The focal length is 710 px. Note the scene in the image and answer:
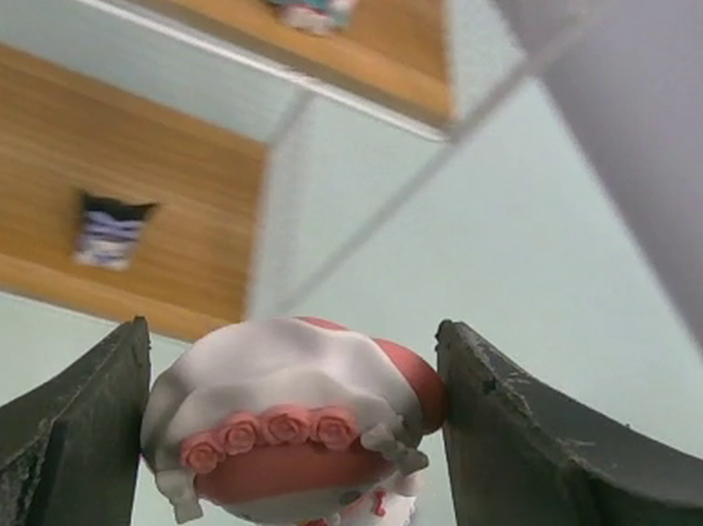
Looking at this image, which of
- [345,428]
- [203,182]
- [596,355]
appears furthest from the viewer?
[596,355]

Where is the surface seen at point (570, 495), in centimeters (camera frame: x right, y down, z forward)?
(2.4, 2.5, 7.9)

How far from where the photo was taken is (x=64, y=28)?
0.54 m

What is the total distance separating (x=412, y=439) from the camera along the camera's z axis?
125mm

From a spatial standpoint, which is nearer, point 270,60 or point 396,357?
point 396,357

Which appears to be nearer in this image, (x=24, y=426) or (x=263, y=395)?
(x=24, y=426)

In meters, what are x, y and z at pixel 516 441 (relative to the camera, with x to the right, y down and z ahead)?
(0.022, 0.024, 0.099)

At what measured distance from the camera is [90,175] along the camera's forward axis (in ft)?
1.58

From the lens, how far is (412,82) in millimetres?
307

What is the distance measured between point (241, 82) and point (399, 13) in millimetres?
311

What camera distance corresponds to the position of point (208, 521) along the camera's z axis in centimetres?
42.6

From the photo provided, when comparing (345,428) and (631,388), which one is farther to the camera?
(631,388)

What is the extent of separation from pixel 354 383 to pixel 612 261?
70.2cm

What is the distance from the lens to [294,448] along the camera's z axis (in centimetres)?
11.8

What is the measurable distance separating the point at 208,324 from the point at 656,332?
49.0 centimetres

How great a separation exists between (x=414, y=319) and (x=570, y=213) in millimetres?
276

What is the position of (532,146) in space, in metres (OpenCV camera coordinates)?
(0.199, -0.129, 0.798)

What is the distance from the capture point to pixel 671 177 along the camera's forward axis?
83.5 cm

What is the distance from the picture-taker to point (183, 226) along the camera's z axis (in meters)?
0.50

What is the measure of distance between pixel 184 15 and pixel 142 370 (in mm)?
175

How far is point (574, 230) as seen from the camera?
760mm

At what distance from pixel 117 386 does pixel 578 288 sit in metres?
0.66

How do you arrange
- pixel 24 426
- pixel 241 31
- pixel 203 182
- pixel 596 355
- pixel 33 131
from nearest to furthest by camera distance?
pixel 24 426 → pixel 241 31 → pixel 33 131 → pixel 203 182 → pixel 596 355
